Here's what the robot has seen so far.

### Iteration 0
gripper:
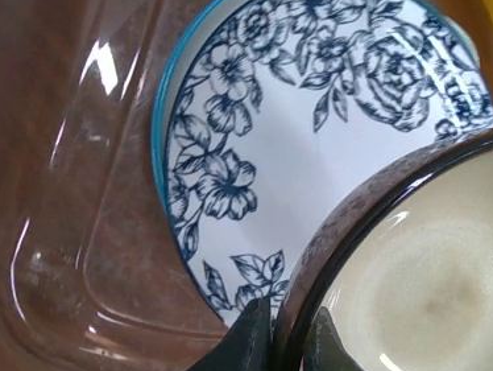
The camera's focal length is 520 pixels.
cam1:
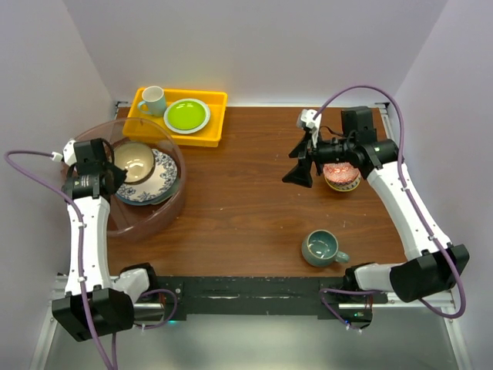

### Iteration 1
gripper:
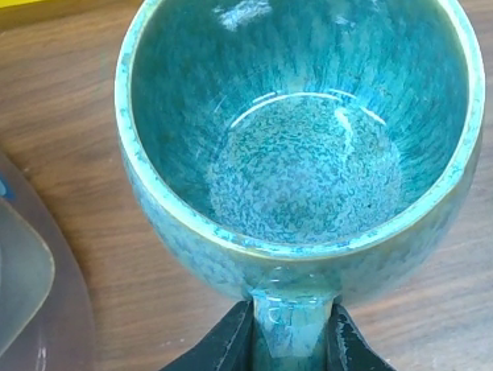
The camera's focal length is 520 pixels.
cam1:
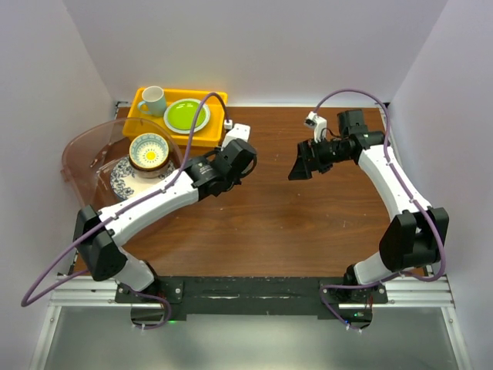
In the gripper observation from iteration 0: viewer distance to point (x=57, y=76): 32.4cm
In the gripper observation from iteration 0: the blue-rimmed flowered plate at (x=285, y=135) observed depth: 28.2cm
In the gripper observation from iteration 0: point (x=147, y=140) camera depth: 33.5cm
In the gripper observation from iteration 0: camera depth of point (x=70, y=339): 32.8cm
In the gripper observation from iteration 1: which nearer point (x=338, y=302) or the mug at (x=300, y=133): point (x=338, y=302)
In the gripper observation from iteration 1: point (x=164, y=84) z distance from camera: 15.1cm
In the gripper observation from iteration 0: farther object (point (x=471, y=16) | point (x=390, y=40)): point (x=471, y=16)
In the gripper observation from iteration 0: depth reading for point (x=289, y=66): 28.3cm
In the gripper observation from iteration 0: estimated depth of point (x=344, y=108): 29.4cm
